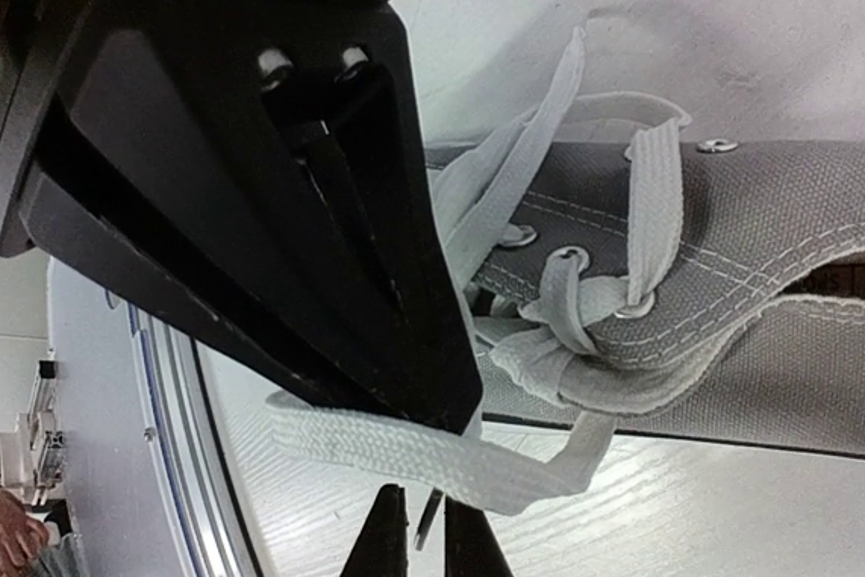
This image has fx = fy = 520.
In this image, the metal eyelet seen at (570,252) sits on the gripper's right.
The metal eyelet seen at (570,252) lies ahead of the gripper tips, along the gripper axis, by 33 mm.
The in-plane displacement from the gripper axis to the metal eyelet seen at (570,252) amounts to 28 mm right and 38 mm up.
